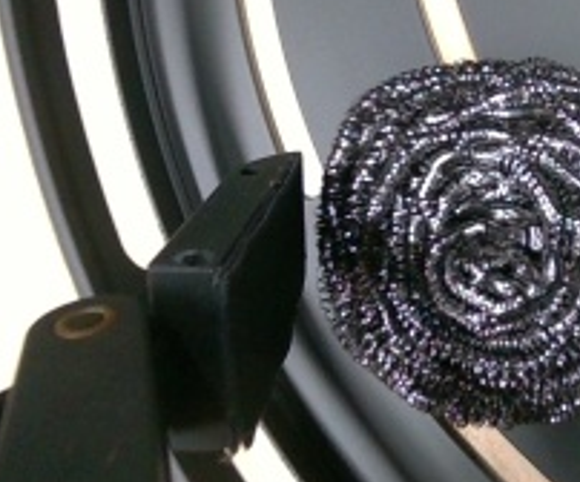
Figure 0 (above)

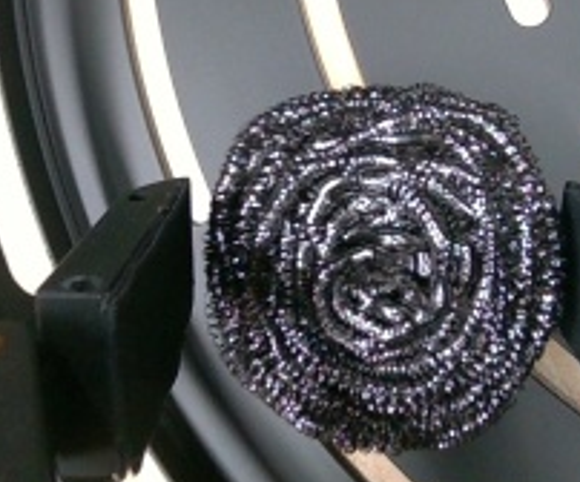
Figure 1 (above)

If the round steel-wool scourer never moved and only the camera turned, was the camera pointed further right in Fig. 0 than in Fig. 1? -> no
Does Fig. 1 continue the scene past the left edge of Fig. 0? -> no
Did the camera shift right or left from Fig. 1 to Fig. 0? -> left
